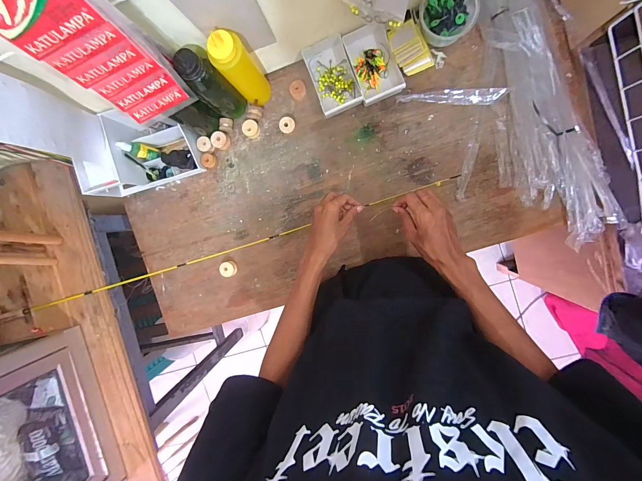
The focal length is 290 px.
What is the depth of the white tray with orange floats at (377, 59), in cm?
59.0
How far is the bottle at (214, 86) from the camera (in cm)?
55.3
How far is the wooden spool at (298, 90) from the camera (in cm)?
61.9
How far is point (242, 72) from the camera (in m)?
0.517
